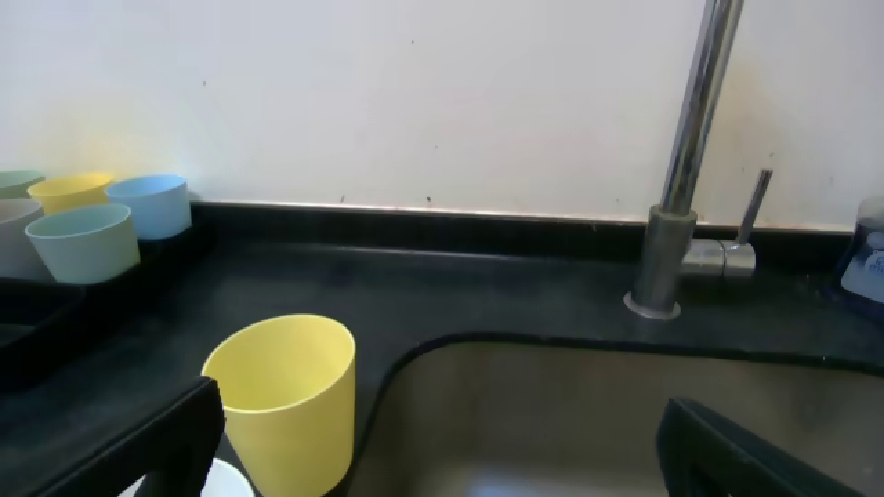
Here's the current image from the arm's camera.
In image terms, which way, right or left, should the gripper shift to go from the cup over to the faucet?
right
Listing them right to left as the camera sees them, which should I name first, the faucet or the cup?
the faucet
